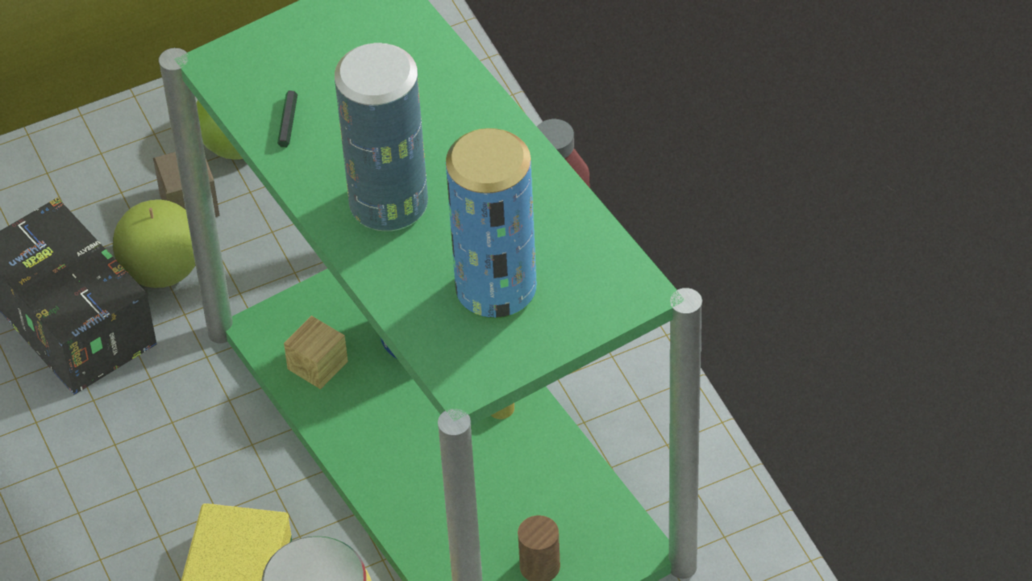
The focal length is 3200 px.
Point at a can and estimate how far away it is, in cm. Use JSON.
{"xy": [381, 136], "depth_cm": 205.2}
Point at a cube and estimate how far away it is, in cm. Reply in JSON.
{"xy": [315, 352], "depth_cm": 240.6}
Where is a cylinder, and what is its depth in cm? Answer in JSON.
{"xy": [538, 549], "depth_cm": 227.5}
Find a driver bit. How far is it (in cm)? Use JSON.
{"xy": [287, 119], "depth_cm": 218.7}
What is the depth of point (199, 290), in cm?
250.6
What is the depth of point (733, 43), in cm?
373.0
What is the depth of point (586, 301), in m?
2.088
